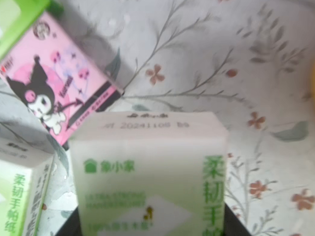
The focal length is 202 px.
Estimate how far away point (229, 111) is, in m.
0.16
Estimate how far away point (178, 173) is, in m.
0.06
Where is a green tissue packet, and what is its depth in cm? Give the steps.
Location: (147, 180)
Edge pixels: (76, 193), (224, 193)
Span in pixels = 224 − 76 = 148 px
Physical span ≈ 4.8 cm
Distance from the camera = focal length × physical span ÷ span in pixels = 202 × 4.8 ÷ 148 = 6.6 cm
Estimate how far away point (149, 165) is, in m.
0.06
